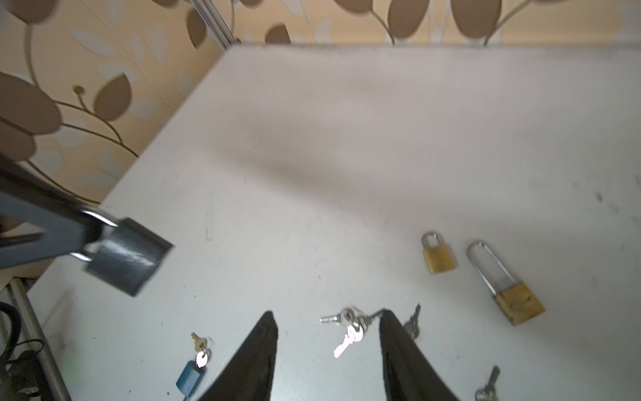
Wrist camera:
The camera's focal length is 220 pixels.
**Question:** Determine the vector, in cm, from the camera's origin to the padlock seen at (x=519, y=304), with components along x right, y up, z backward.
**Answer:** (17.1, -9.2, -20.2)

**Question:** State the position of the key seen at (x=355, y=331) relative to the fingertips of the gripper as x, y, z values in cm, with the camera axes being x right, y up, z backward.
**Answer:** (2.9, -8.7, -14.7)

